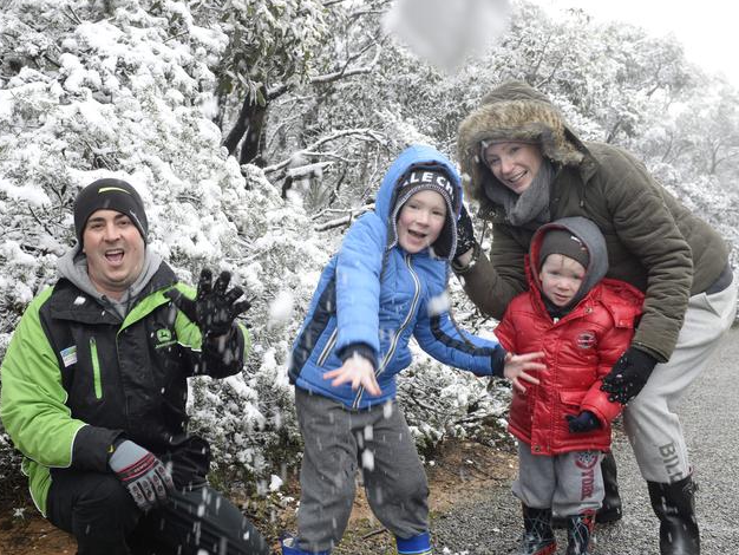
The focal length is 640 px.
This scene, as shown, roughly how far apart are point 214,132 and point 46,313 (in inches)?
74.6

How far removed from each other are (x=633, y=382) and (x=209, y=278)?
1722 mm

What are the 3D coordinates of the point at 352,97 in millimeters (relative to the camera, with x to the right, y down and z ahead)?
(-239, -2513, 8973)

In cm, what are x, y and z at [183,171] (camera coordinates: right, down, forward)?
(-106, -60, 366)

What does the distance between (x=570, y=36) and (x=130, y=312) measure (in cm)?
1030

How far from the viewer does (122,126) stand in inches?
133

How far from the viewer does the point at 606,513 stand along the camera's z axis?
3.46 m

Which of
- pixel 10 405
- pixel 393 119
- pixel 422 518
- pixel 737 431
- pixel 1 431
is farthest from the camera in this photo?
pixel 393 119

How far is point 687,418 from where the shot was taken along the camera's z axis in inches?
244

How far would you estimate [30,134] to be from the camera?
10.3ft

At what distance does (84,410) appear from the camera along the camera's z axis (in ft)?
7.68

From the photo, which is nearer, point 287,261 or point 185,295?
point 185,295

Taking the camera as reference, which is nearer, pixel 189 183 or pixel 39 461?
pixel 39 461

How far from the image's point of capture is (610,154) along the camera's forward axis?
278cm

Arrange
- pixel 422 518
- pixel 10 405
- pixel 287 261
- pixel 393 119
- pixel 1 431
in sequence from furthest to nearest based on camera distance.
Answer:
pixel 393 119
pixel 287 261
pixel 1 431
pixel 422 518
pixel 10 405

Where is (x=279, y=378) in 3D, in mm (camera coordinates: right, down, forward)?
(-511, 571, 3639)

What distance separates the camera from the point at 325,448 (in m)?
2.47

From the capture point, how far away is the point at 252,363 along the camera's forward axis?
157 inches

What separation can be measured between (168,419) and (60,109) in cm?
170

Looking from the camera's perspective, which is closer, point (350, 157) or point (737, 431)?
point (737, 431)

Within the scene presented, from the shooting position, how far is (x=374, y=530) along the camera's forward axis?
11.4 feet

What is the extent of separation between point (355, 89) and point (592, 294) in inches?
265

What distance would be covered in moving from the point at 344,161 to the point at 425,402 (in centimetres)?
407
